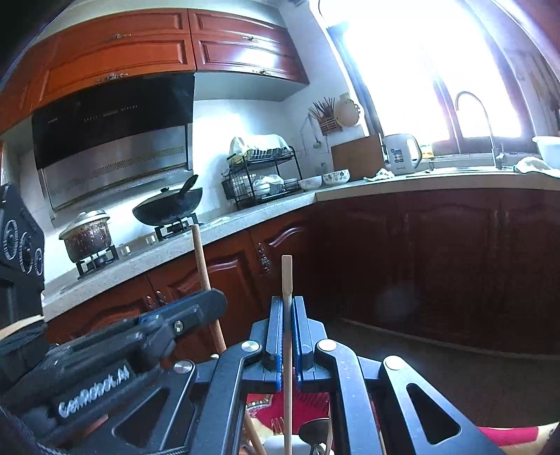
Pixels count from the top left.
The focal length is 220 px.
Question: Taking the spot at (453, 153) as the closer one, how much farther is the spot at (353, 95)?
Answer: 28.1 cm

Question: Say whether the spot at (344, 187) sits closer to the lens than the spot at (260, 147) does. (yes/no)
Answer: yes

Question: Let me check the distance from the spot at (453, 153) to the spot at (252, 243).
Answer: 122.1 cm

